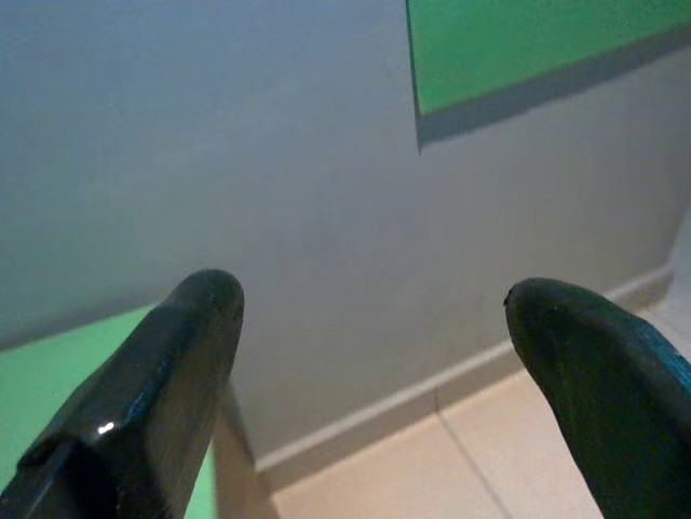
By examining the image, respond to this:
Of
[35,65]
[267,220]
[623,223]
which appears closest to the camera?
[35,65]

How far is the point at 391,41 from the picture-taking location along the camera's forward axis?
0.477 m

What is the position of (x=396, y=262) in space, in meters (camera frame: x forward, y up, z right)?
(0.661, -0.005, 0.072)

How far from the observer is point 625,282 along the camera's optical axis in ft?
3.299

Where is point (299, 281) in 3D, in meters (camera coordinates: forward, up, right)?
(0.605, -0.031, -0.067)

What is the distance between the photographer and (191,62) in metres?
0.411

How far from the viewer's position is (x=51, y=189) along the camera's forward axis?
1.374ft

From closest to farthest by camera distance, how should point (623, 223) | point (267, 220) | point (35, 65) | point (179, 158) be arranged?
point (35, 65) < point (179, 158) < point (267, 220) < point (623, 223)

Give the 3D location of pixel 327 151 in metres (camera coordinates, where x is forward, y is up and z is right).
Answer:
(0.516, 0.125, -0.024)

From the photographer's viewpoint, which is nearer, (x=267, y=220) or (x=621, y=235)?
(x=267, y=220)

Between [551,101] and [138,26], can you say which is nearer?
[138,26]

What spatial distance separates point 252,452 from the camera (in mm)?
773

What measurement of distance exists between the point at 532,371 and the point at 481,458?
2.786 feet

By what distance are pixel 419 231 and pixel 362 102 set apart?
0.720ft

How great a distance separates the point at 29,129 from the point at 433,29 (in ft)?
1.349

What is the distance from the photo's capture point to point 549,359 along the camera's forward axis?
0.086m

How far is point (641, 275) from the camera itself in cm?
101.7

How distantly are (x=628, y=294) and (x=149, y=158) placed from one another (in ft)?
3.417

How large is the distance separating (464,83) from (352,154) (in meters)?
0.162

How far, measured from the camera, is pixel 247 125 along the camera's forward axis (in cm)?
46.4

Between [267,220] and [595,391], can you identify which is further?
[267,220]

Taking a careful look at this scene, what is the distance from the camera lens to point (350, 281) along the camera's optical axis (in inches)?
25.37

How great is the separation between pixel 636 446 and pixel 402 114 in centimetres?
50.6
